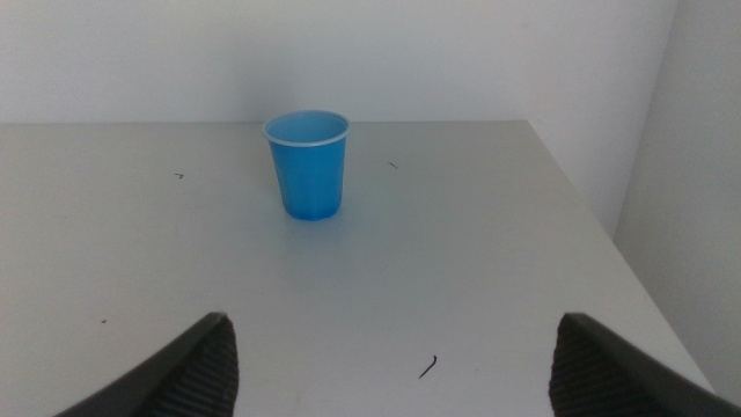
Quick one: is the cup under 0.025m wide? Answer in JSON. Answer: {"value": false}
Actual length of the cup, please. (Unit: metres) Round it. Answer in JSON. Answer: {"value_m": 0.09}
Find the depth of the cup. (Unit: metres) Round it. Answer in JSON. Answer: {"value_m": 0.44}
